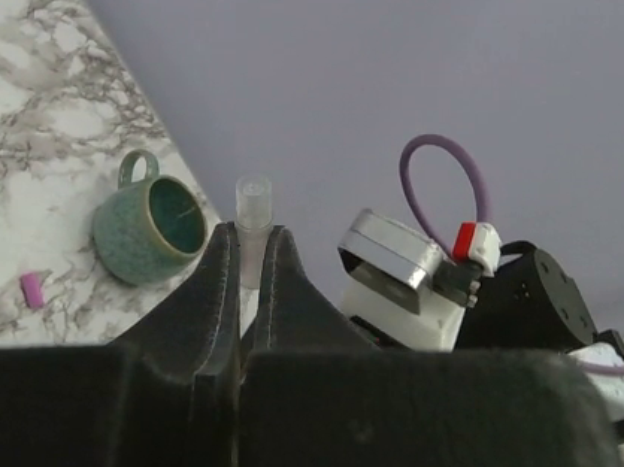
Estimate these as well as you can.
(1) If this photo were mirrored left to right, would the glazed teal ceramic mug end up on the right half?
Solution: yes
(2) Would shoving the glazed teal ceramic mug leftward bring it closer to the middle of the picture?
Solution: no
